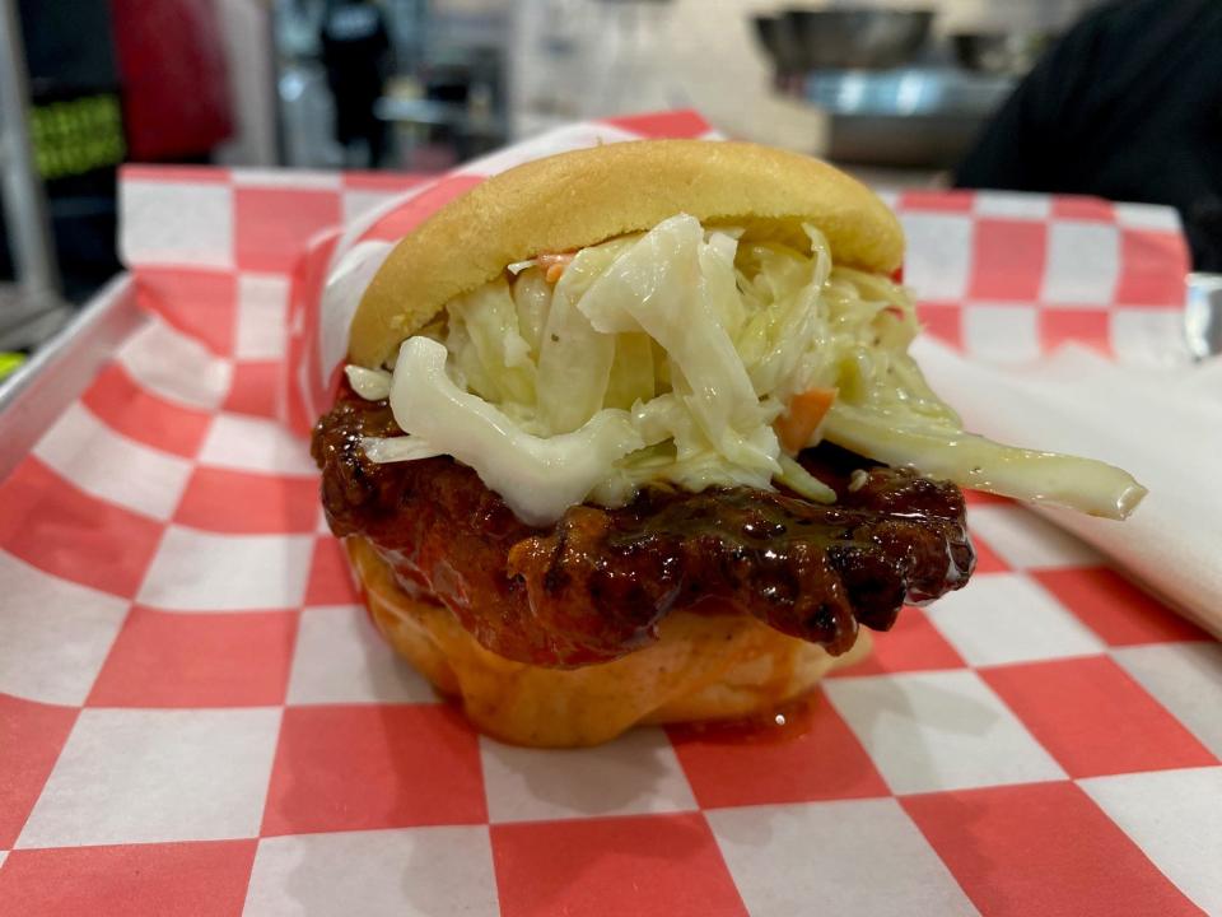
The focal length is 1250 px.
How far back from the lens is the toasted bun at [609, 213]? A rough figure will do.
approx. 22 cm
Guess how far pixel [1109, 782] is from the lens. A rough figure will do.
approx. 23 cm
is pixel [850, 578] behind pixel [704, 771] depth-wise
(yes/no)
no
